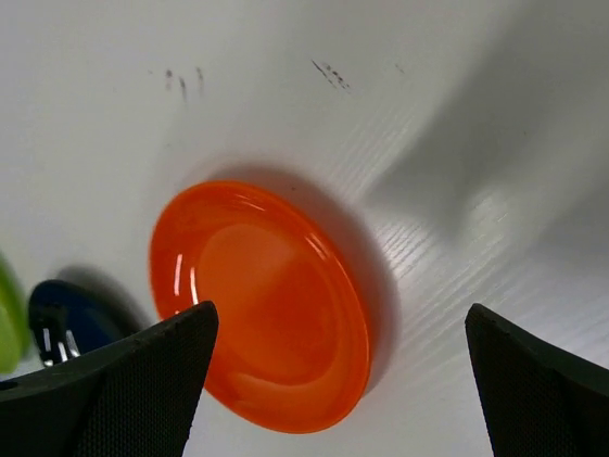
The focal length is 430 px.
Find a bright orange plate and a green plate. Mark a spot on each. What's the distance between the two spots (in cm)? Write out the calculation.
Bright orange plate: at (232, 246), depth ≈ 23.9 cm
Green plate: at (13, 314), depth ≈ 38.4 cm
Offset in the image plane ≈ 25.0 cm
Depth offset = 38.4 - 23.9 = 14.5 cm
Straight-line distance = √(offset in the image plane² + depth offset²) = √(25.0² + 14.5²) = 28.9 cm
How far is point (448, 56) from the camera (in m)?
0.160
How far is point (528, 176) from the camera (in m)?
0.161
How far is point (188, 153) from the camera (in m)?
0.237
